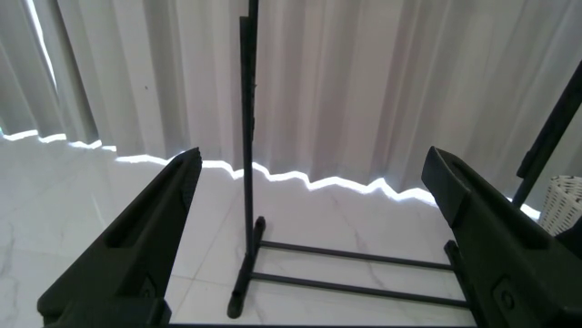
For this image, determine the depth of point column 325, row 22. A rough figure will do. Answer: Close to 42 in.
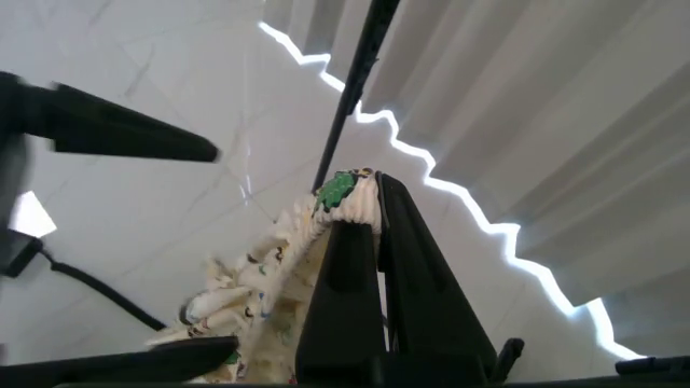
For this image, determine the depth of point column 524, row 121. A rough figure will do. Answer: Close to 38 in.
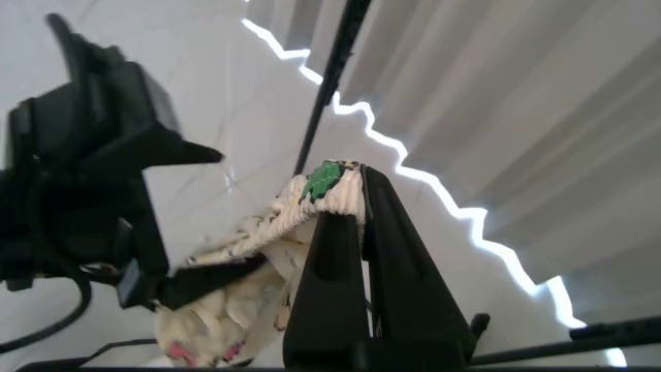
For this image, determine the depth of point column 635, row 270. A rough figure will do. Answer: Close to 37 in.
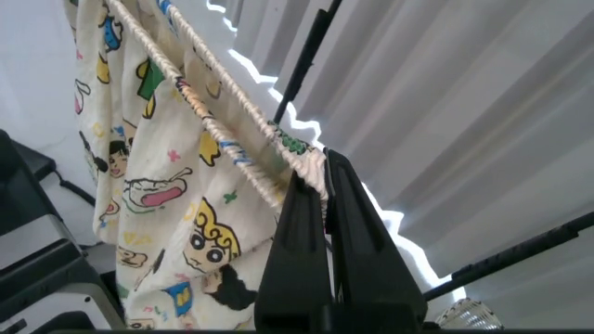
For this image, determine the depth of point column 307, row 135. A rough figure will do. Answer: Close to 61 in.
